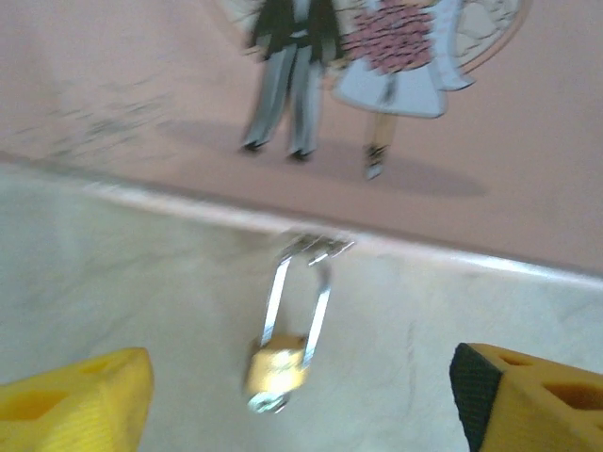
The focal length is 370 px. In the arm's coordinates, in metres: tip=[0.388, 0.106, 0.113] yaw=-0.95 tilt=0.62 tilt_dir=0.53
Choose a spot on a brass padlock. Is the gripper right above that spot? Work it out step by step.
Brass padlock: at (281, 357)
Where the gripper would land: (290, 326)
Gap right in the picture ≈ -0.004 m
Gap up in the picture ≈ -0.011 m
Picture right, in the arm's axes = (cos(yaw), sin(yaw)) = (cos(-0.95), sin(-0.95)) = (0.582, -0.813)
Picture up, in the arm's axes = (-sin(yaw), cos(yaw)) = (0.813, 0.582)
Move = gap right × picture right + gap up × picture up = -0.004 × (0.582, -0.813) + (-0.011) × (0.813, 0.582) = (-0.011, -0.003) m
Goal = tip + move = (0.388, 0.106) + (-0.011, -0.003) = (0.377, 0.103) m
Distance to move = √((-0.011)² + (-0.003)²) = 0.011 m
Lined up (within 0.02 m)? 0.011 < 0.02, so yes
